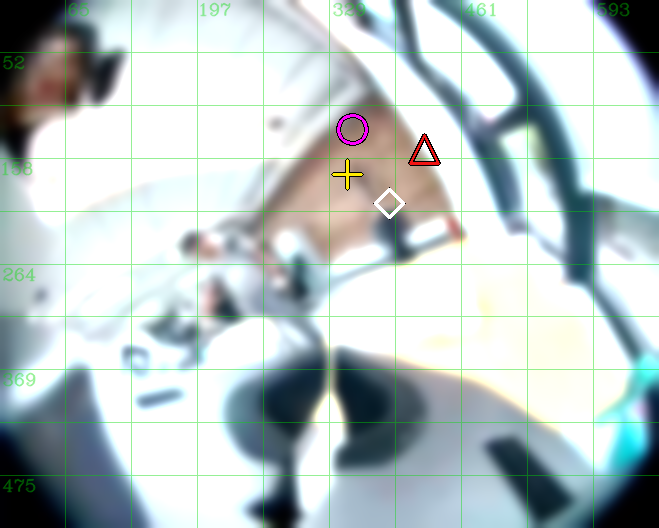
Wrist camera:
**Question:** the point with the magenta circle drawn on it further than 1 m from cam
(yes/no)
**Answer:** yes

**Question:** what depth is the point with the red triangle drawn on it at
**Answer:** 1.81 m

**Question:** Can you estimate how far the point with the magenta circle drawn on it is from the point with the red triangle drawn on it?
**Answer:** 1.18 m

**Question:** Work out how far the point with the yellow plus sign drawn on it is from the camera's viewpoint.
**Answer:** 2.57 m

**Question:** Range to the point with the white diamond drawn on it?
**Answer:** 2.45 m

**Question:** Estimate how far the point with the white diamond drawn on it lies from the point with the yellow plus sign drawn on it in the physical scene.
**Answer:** 0.89 m

